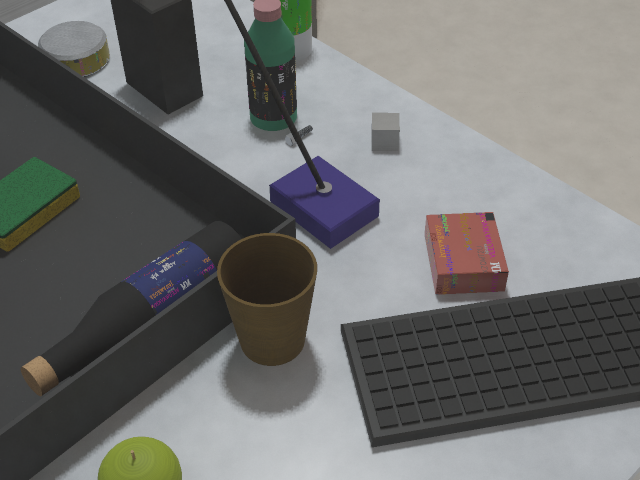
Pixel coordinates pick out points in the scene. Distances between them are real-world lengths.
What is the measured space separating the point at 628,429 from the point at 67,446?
485 millimetres

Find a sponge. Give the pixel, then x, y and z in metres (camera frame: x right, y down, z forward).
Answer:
[32,200], at (-0.301, -0.041, 0.987)

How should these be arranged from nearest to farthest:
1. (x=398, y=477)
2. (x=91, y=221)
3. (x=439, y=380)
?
(x=398, y=477) < (x=439, y=380) < (x=91, y=221)

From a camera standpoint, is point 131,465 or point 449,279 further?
point 449,279

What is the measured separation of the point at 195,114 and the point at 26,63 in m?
0.216

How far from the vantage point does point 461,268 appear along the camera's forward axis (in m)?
0.911

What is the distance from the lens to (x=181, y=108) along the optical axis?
1139mm

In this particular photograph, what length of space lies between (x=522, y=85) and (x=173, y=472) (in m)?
1.639

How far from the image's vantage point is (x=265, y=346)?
0.842m

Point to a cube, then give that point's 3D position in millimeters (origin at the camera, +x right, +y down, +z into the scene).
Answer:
(385, 132), at (74, -121, 1060)

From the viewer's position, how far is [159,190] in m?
1.033

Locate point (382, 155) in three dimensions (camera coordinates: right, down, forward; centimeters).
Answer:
(7.1, -9.6, 107.5)

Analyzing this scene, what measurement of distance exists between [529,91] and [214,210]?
4.395ft

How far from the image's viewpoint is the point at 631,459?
2.618 ft

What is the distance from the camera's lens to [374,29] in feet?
7.684

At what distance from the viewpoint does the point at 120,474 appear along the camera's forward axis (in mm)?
727

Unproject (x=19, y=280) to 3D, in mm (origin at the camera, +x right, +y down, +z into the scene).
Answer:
(-301, 41, 943)

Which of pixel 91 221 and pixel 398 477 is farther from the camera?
pixel 91 221

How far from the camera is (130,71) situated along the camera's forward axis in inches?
45.16
